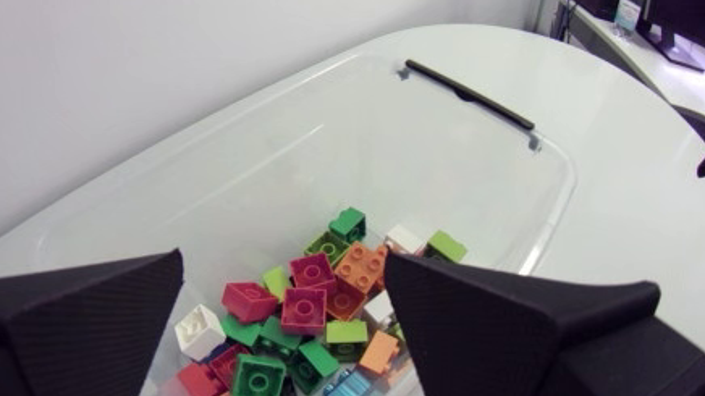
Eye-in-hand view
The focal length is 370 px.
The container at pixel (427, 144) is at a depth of 28.1 centimeters.
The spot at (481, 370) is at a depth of 7.0 centimeters.
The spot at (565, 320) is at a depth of 5.0 centimeters.
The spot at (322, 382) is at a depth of 25.5 centimeters.
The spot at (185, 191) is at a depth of 20.3 centimeters.
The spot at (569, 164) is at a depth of 19.9 centimeters.
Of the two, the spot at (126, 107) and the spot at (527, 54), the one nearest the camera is the spot at (126, 107).
